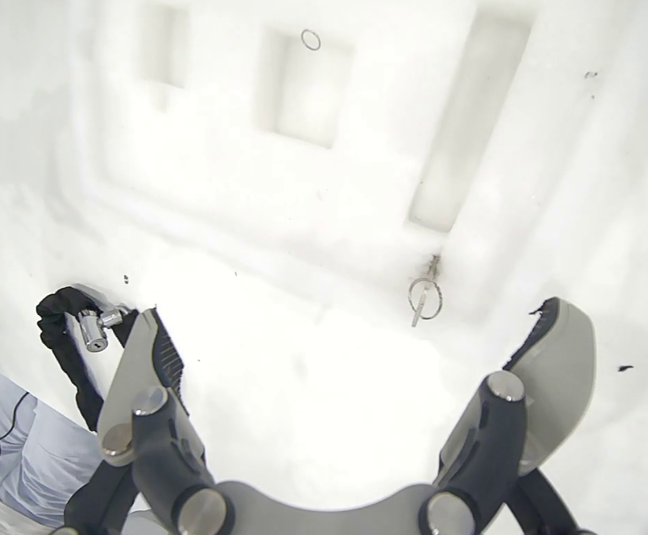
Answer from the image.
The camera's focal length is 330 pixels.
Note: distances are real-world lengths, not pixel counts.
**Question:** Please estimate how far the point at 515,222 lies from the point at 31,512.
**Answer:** They're about 1.150 metres apart.

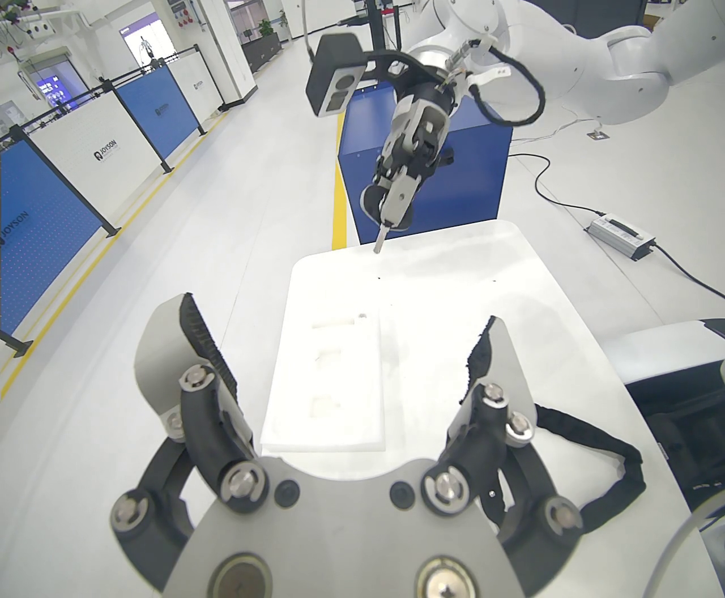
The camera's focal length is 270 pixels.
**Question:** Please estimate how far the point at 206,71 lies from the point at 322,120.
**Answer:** They're about 3.262 metres apart.

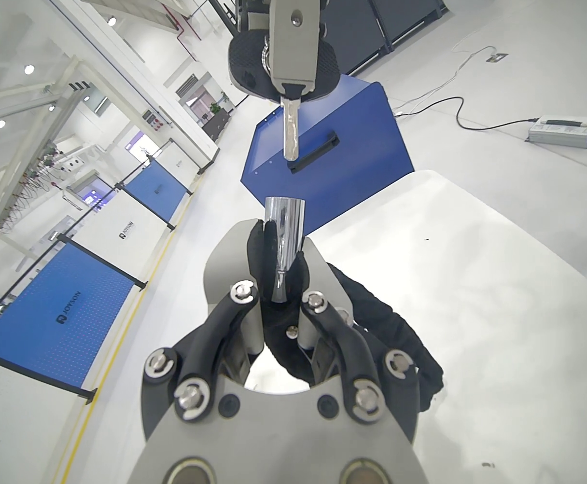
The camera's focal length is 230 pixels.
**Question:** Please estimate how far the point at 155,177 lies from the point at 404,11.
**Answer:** They're about 4.941 metres apart.

